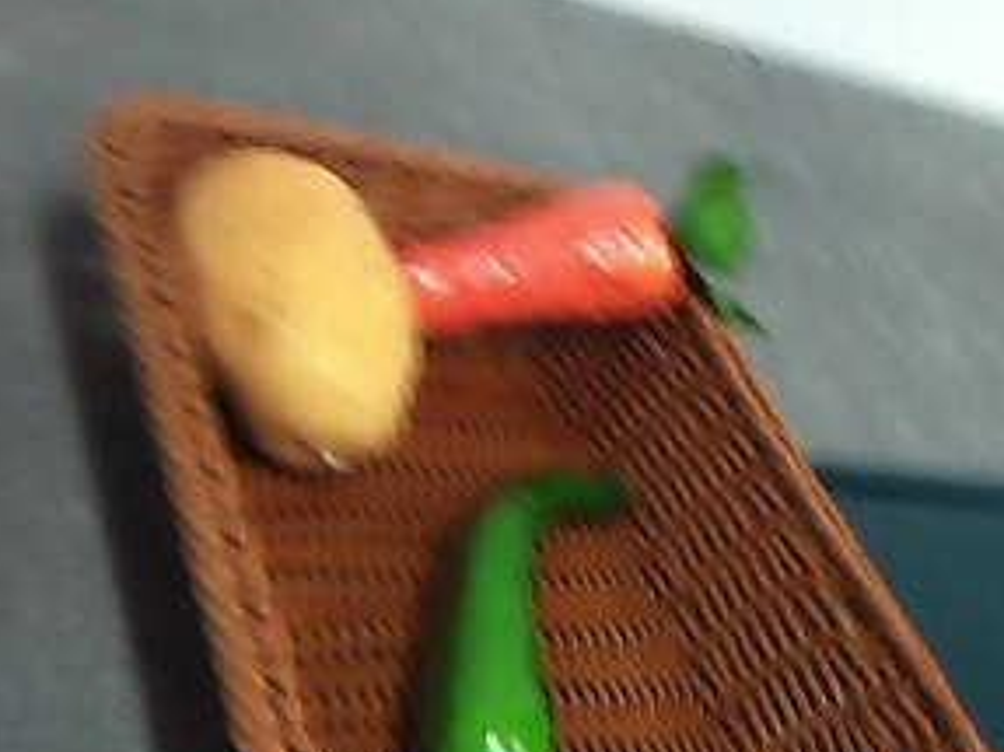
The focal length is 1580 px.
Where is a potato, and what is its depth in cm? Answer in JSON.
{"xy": [306, 299], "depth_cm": 40.8}
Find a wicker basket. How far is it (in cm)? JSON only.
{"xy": [757, 711], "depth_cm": 44.7}
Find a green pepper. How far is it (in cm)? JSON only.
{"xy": [484, 704], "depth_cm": 37.1}
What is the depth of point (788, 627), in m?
0.448
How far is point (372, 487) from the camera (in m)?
0.454
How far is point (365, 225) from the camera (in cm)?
42.9
